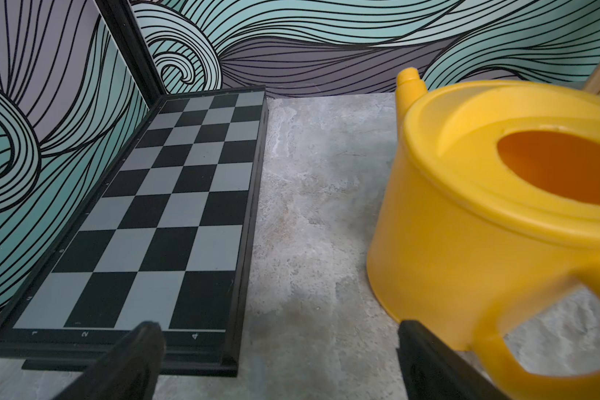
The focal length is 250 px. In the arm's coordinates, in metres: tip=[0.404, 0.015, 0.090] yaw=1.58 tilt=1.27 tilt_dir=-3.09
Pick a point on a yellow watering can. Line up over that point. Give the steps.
Yellow watering can: pixel (505, 220)
Spot straight below the gripper: (295, 381)
Error right in the picture: about 0.079 m
Error up in the picture: about 0.019 m
Picture right, in the arm's axes = (cos(yaw), sin(yaw)) = (cos(1.58), sin(1.58)) = (-0.009, 1.000)
Picture up, in the arm's axes = (-sin(yaw), cos(yaw)) = (-1.000, -0.009)
Move = error right * picture right + error up * picture up = 0.079 * (-0.009, 1.000) + 0.019 * (-1.000, -0.009) = (-0.020, 0.079) m
Goal = tip + move = (0.404, 0.015) + (-0.020, 0.079) = (0.384, 0.094) m
Distance to move = sqrt((-0.020)^2 + 0.079^2) = 0.081 m
Already lined up (within 0.02 m)? 0.081 >= 0.02, so no
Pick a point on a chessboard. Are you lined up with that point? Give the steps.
Chessboard: pixel (150, 257)
Spot straight below the gripper: (295, 381)
Error right in the picture: about -0.100 m
Error up in the picture: about 0.067 m
Picture right, in the arm's axes = (cos(yaw), sin(yaw)) = (cos(1.58), sin(1.58)) = (-0.009, 1.000)
Picture up, in the arm's axes = (-sin(yaw), cos(yaw)) = (-1.000, -0.009)
Move = error right * picture right + error up * picture up = -0.100 * (-0.009, 1.000) + 0.067 * (-1.000, -0.009) = (-0.066, -0.101) m
Goal = tip + move = (0.404, 0.015) + (-0.066, -0.101) = (0.338, -0.086) m
Distance to move = sqrt((-0.066)^2 + (-0.101)^2) = 0.121 m
Lined up (within 0.02 m)? 0.121 >= 0.02, so no
